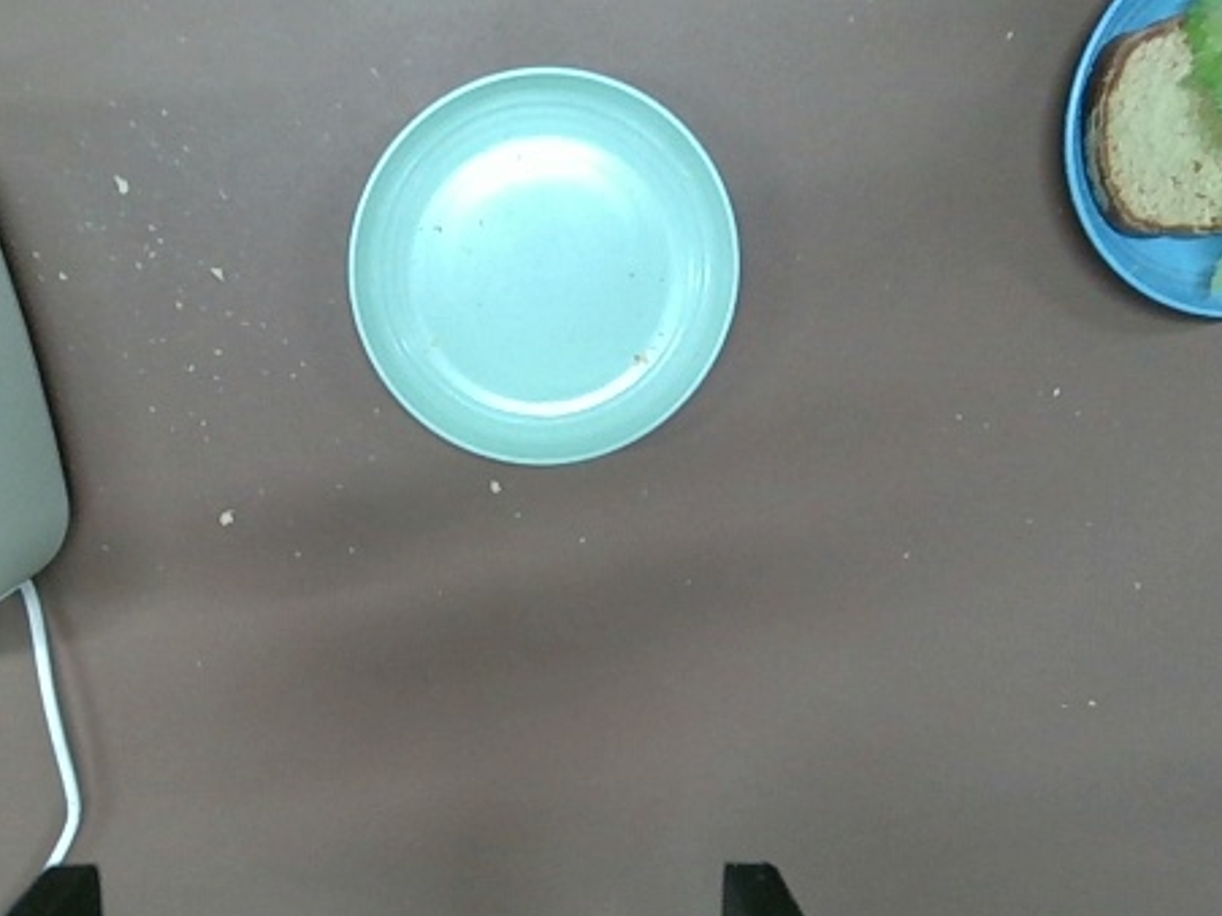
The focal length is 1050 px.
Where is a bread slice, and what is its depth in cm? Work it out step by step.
Pixel: (1169, 172)
Edge pixels: (1103, 53), (1213, 231)
Size in pixels = sqrt((1213 - 1103)**2 + (231 - 53)**2) = 209 px
Actual size ~ 10.8 cm
Distance = focal length * actual size / size in pixels = 1050 * 10.8 / 209 = 54.3 cm
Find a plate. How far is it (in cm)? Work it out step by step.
Pixel: (543, 253)
Edge pixels: (544, 69), (544, 462)
Size in pixels = 462 - 69 = 393 px
Actual size ~ 19.8 cm
Distance = focal length * actual size / size in pixels = 1050 * 19.8 / 393 = 52.9 cm
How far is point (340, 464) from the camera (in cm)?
58.1
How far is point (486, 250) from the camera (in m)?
0.55
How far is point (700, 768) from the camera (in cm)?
62.6
